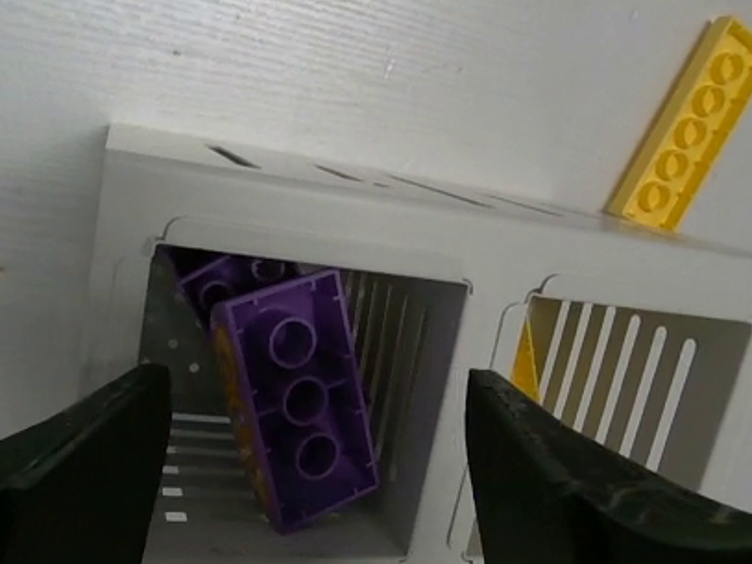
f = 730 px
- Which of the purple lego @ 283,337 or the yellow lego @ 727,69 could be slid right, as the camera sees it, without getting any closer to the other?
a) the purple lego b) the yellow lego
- b
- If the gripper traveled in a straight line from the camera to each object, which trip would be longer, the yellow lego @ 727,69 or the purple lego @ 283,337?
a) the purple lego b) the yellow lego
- b
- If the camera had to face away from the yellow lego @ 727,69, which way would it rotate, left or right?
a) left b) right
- a
